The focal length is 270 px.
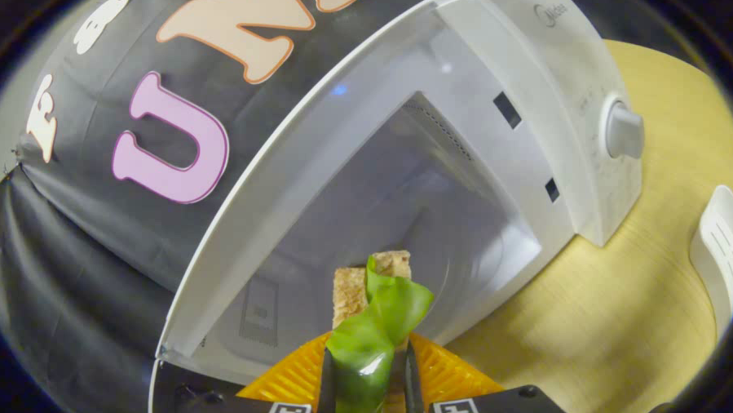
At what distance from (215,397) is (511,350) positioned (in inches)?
9.92

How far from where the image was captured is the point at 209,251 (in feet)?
0.385

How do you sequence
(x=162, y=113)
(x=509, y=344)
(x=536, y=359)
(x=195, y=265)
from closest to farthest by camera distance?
(x=195, y=265), (x=536, y=359), (x=509, y=344), (x=162, y=113)

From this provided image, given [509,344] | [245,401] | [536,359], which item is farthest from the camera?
[509,344]

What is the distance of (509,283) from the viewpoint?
205 mm

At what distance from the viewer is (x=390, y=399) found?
90mm

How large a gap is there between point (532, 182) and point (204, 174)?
58.4 cm

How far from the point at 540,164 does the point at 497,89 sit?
6.7 cm

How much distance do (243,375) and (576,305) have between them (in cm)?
32.3

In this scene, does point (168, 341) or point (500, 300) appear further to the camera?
point (500, 300)

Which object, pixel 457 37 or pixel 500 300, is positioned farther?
pixel 500 300

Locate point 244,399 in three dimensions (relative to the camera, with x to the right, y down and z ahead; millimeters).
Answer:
(-40, 69, 55)

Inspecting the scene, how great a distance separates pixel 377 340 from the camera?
101 mm

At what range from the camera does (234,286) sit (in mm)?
133

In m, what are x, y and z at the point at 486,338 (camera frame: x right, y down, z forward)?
(0.126, 0.152, 0.220)

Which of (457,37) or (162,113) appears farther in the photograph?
(162,113)

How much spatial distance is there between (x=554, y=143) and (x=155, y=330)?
845 millimetres

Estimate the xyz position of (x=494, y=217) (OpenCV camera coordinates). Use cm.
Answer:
(13.4, 1.1, 25.2)

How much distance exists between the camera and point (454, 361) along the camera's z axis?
9.3 cm

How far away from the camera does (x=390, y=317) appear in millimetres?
111

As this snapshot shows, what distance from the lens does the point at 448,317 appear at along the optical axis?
0.735ft

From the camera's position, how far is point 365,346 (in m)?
0.100

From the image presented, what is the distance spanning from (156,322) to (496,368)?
2.615ft
